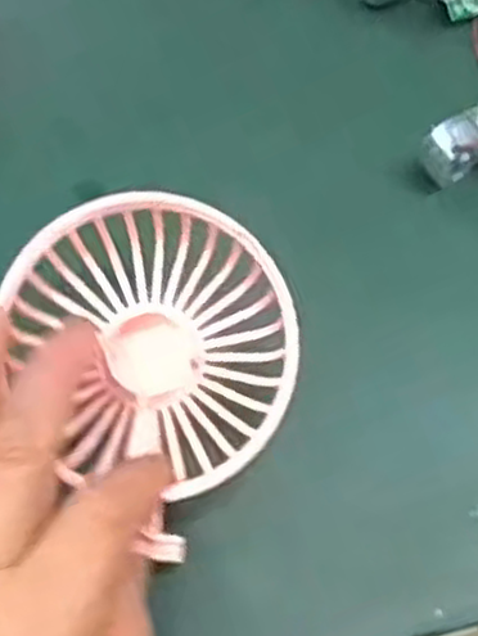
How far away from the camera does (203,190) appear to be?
0.338 metres

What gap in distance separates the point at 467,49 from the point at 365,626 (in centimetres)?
22.4

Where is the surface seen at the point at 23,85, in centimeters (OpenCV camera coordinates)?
(-8.4, -9.1, 36.1)

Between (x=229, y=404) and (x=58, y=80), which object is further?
(x=58, y=80)

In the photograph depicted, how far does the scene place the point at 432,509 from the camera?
30.1cm

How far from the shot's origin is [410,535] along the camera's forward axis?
0.297 meters

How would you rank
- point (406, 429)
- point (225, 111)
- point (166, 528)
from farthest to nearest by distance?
1. point (225, 111)
2. point (406, 429)
3. point (166, 528)

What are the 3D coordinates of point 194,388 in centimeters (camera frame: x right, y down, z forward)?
(-1.5, 2.3, 30.3)

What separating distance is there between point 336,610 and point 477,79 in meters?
0.209

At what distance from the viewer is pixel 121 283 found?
30.5 centimetres

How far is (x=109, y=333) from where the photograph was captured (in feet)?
0.993

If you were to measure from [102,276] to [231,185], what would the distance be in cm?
6.5

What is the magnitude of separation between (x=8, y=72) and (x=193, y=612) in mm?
216

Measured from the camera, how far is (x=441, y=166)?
33.8 centimetres

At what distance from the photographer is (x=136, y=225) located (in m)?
0.304

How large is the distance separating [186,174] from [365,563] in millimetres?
151

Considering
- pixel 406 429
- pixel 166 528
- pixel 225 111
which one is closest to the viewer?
pixel 166 528

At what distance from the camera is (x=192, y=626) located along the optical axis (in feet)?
0.917

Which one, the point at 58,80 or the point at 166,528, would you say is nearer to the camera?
the point at 166,528

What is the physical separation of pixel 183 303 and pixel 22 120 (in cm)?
10.9

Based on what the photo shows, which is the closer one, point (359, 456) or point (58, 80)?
point (359, 456)

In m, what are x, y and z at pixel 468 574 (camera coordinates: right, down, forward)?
(0.072, 0.081, 0.295)

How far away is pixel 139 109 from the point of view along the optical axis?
1.176ft
